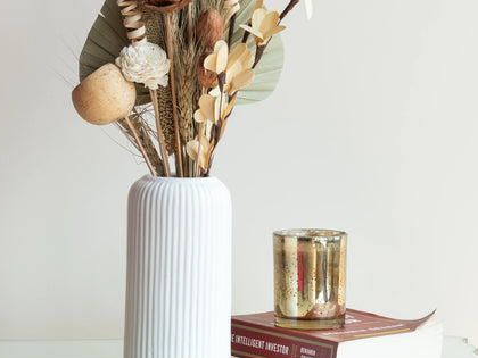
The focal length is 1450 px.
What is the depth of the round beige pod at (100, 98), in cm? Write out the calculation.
Opposite edges: (81, 118), (126, 80)
Physical size: about 5.7 cm
Size in pixels = sqrt((126 - 81)^2 + (118 - 80)^2) = 59 px
Distance = focal length * physical size / size in pixels = 1450 * 5.7 / 59 = 140.1 cm
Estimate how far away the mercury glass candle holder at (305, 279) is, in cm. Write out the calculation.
Opposite edges: (309, 229), (309, 330)
Physical size: about 10.4 cm
Size in pixels = 330 - 229 = 101 px
Distance = focal length * physical size / size in pixels = 1450 * 10.4 / 101 = 149.3 cm
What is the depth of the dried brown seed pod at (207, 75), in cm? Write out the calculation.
Opposite edges: (204, 52), (211, 88)
Physical size: about 3.7 cm
Size in pixels = sqrt((211 - 204)^2 + (88 - 52)^2) = 37 px
Distance = focal length * physical size / size in pixels = 1450 * 3.7 / 37 = 145.0 cm
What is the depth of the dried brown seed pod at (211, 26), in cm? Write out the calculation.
Opposite edges: (209, 8), (209, 48)
Physical size: about 4.0 cm
Size in pixels = 48 - 8 = 40 px
Distance = focal length * physical size / size in pixels = 1450 * 4.0 / 40 = 145.0 cm
